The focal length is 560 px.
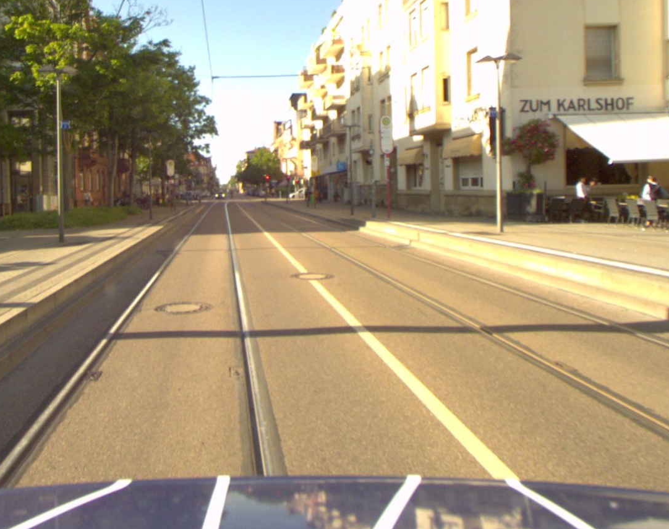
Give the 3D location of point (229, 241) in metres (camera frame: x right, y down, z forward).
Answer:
(-3.49, -0.73, 17.71)

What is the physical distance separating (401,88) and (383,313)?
2922 centimetres

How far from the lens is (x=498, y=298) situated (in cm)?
897

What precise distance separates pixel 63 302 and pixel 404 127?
29920mm

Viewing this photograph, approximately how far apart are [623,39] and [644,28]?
855mm

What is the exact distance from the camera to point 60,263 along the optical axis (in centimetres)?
1038

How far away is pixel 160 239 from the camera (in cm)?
1689

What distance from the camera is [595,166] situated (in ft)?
90.5

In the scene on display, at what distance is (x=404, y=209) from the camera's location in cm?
3529

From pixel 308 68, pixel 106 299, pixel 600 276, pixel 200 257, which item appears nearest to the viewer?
pixel 106 299

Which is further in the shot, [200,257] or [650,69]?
[650,69]

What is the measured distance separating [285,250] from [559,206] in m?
10.5

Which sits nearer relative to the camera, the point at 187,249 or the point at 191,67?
the point at 187,249

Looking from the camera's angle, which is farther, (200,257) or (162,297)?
(200,257)

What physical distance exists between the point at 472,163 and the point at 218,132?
34.9m

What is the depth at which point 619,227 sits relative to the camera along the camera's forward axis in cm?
2005

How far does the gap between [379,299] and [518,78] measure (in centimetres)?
1644

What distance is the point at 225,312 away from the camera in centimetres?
765

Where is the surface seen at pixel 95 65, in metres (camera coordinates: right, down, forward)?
(-9.89, -8.12, 21.02)

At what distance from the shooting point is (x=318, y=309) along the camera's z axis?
7865 mm

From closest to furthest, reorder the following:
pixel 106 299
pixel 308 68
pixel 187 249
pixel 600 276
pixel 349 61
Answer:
pixel 106 299, pixel 600 276, pixel 187 249, pixel 349 61, pixel 308 68

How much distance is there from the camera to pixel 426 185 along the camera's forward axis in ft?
104

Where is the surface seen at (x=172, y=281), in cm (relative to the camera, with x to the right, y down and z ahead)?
(-307, 34, 1013)
